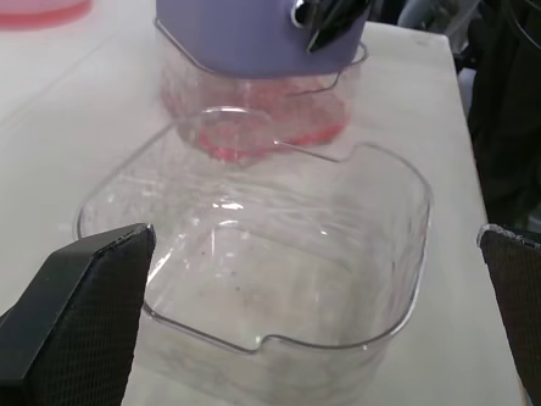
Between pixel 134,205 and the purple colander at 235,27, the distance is 13.7 centimetres.
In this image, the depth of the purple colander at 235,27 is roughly 32.3 centimetres.
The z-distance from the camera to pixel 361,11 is 34.1 centimetres.
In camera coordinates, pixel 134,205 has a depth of 32.4 centimetres.
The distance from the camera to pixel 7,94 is 43.9 centimetres.
